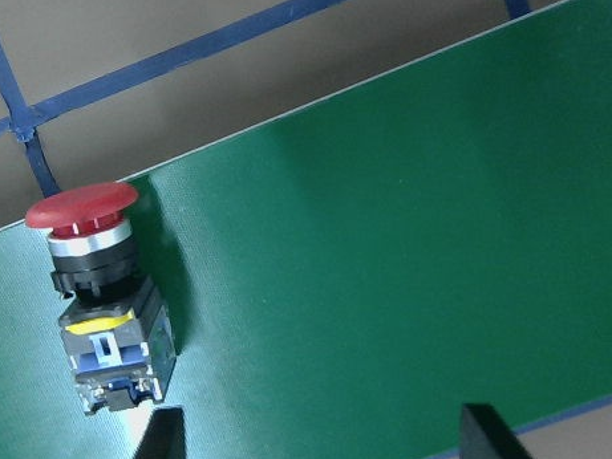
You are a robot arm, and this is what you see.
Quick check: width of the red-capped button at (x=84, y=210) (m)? About 0.018 m
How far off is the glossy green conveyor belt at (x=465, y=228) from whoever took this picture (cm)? About 23.4 cm
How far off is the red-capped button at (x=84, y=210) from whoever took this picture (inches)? About 8.5 in
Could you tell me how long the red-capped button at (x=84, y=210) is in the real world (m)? About 0.039 m
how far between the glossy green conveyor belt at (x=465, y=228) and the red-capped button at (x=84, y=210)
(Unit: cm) About 14.1 cm
